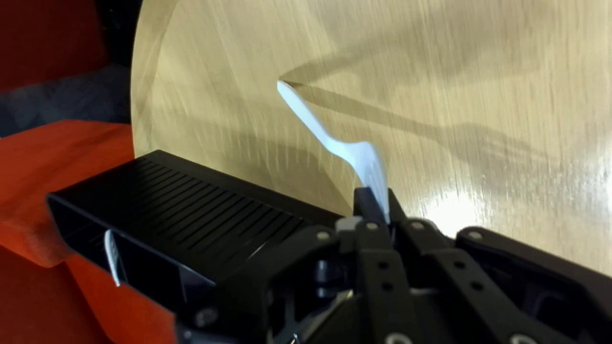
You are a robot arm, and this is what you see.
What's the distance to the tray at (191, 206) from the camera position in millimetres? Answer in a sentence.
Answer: The camera's distance to the tray at (191, 206) comes out to 290 millimetres.
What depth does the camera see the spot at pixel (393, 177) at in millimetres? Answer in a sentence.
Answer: The camera's distance to the spot at pixel (393, 177) comes out to 241 millimetres.
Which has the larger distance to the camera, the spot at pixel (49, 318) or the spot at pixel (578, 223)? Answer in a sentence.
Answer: Between the spot at pixel (49, 318) and the spot at pixel (578, 223), the one lying at greater depth is the spot at pixel (49, 318).
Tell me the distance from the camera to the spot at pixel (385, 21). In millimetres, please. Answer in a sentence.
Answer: The z-distance from the camera to the spot at pixel (385, 21) is 198 millimetres.
